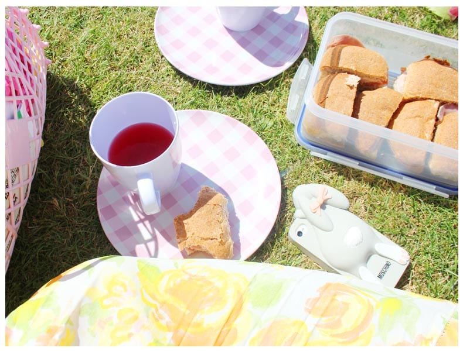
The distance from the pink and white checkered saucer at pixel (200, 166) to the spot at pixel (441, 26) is 0.351 m.
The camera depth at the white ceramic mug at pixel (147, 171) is 0.560 m.
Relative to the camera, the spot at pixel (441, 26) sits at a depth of 0.763 m.
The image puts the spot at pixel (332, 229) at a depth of 0.645 m.
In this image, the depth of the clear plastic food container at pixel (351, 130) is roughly 0.647 m.
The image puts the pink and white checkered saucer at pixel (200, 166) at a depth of 0.654 m.
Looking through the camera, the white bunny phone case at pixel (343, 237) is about 0.638 m away.
